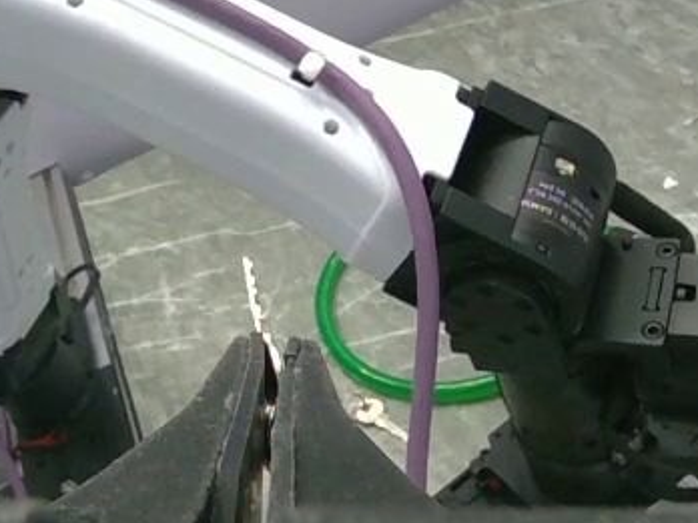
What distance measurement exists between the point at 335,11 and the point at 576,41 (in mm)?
238

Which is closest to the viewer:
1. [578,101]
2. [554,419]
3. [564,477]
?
[554,419]

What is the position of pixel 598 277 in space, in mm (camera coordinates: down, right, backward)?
(6, 89, -317)

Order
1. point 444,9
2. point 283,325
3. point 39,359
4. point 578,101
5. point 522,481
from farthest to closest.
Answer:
point 444,9 → point 578,101 → point 283,325 → point 39,359 → point 522,481

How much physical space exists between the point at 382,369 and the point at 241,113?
1.176 ft

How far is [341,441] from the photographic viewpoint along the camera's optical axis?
96mm

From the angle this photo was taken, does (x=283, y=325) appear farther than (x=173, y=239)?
No

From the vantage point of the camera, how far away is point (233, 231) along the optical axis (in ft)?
2.441

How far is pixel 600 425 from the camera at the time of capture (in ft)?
1.159

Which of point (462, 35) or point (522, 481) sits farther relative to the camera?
point (462, 35)

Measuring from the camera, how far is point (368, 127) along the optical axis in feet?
0.936

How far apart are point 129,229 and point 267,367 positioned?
26.83 inches

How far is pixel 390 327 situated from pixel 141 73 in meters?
0.384

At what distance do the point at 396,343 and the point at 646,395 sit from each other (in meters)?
0.315

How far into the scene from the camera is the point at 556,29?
0.812 m

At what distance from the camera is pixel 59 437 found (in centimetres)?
63.0

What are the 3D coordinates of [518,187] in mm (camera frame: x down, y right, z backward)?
(-25, 56, -293)

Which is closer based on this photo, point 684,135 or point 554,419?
point 554,419

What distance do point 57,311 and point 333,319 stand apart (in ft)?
0.654

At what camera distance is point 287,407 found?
0.353 ft

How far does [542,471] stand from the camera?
15.76 inches

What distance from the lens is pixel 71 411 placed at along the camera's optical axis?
0.633 meters

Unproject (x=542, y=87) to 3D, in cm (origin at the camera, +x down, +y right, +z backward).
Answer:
(-15.3, 16.8, -76.7)
